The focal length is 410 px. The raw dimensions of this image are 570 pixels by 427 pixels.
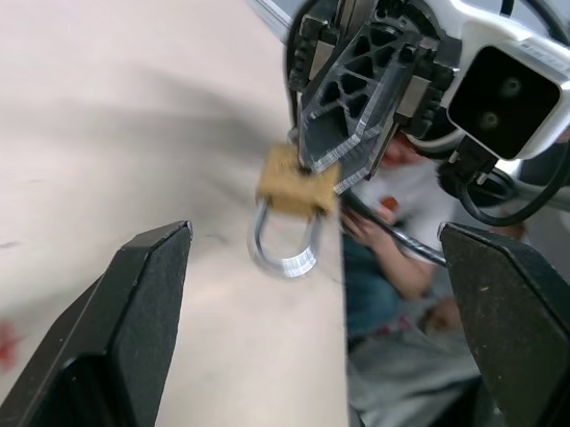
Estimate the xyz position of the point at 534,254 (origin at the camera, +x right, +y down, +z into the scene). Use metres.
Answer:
(0.048, 0.008, 0.080)

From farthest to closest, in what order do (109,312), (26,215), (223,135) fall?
(223,135), (26,215), (109,312)

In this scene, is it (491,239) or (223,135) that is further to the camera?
(223,135)

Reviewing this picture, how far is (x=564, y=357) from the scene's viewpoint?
0.206 feet

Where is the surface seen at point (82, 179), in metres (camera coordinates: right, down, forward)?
(-0.090, -0.015, 0.181)

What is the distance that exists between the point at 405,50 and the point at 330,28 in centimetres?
2.8

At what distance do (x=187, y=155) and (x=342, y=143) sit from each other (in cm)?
15.5

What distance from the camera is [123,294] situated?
67 millimetres

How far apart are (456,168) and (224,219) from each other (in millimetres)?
132

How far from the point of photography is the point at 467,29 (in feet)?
0.55

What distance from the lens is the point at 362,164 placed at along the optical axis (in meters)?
0.13

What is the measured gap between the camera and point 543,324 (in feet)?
0.22

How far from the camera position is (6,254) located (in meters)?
0.14

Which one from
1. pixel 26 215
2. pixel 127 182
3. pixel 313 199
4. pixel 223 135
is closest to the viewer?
pixel 313 199

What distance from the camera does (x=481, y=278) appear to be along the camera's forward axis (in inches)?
3.44

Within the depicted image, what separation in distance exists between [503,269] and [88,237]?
150 mm

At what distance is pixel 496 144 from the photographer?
180mm

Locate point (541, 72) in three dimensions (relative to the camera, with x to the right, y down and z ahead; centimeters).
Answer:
(9.7, -5.4, 15.5)

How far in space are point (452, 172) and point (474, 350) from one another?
15.2 cm

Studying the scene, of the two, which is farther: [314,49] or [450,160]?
[450,160]

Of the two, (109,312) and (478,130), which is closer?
(109,312)

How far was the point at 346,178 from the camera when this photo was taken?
12.6 centimetres

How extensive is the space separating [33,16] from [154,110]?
79mm
